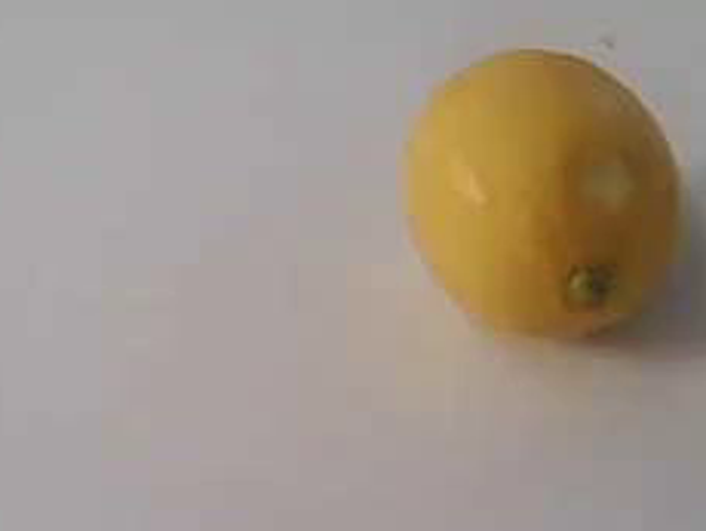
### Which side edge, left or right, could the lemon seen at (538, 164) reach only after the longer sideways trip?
Left.

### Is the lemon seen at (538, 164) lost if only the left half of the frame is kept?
Yes.

